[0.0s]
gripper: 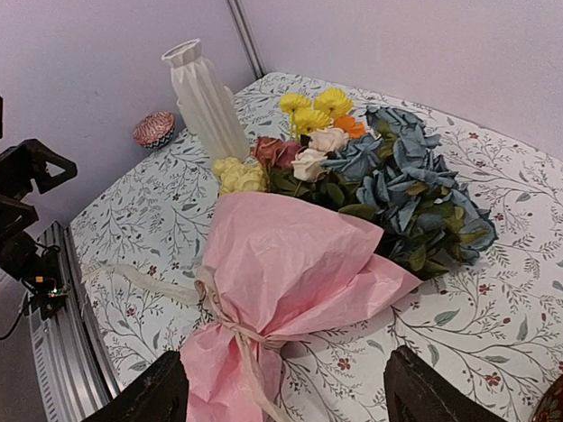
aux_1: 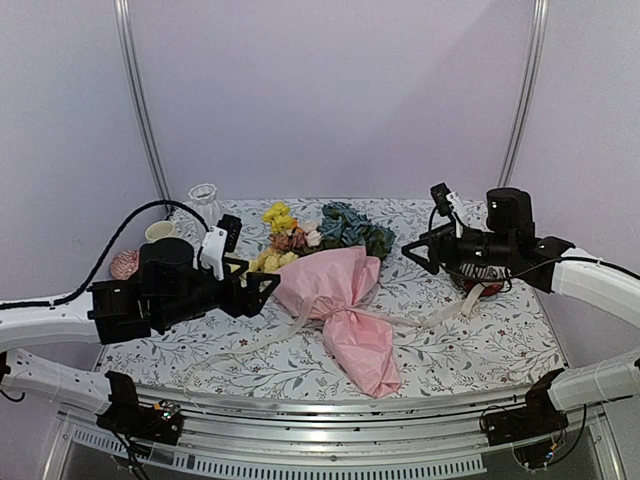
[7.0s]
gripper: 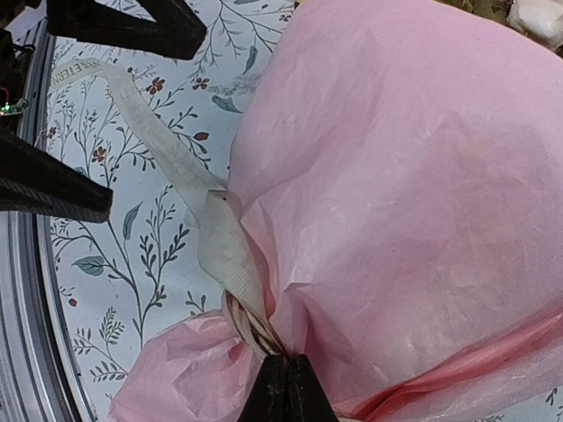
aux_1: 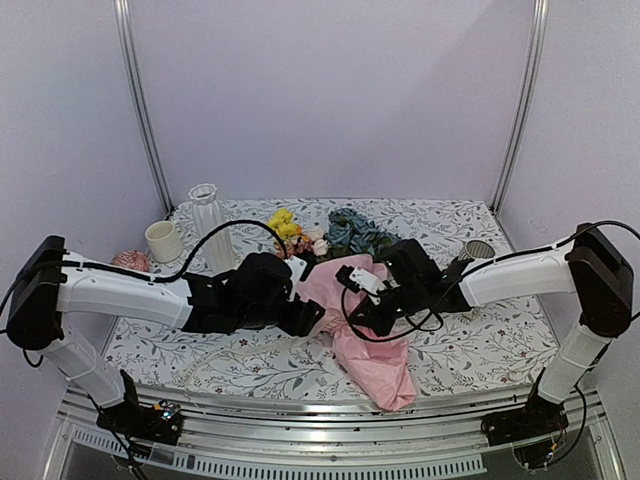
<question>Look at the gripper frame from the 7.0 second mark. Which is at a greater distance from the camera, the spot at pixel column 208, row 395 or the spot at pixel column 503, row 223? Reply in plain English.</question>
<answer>Of the spot at pixel column 208, row 395 and the spot at pixel column 503, row 223, the more remote from the camera is the spot at pixel column 208, row 395.</answer>
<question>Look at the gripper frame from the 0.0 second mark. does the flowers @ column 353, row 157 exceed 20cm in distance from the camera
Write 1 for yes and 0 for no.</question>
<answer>1</answer>
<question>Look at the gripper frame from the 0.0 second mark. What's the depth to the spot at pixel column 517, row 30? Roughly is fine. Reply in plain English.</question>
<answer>The depth at the spot at pixel column 517, row 30 is 30cm.</answer>
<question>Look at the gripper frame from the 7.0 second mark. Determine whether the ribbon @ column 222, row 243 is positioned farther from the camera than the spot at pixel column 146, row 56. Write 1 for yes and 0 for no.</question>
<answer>0</answer>
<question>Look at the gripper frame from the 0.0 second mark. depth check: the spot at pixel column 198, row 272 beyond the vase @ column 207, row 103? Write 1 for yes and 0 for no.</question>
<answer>0</answer>
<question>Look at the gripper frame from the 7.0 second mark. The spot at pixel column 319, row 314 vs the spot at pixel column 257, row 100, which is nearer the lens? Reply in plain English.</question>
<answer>Comparing the spot at pixel column 319, row 314 with the spot at pixel column 257, row 100, the nearer to the camera is the spot at pixel column 319, row 314.</answer>
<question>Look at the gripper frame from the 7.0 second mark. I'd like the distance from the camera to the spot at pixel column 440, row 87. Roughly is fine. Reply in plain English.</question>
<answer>Looking through the camera, the spot at pixel column 440, row 87 is about 8cm away.</answer>
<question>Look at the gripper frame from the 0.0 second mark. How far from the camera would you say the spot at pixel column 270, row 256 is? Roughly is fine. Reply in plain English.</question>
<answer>From where the picture was taken, the spot at pixel column 270, row 256 is about 29cm away.</answer>
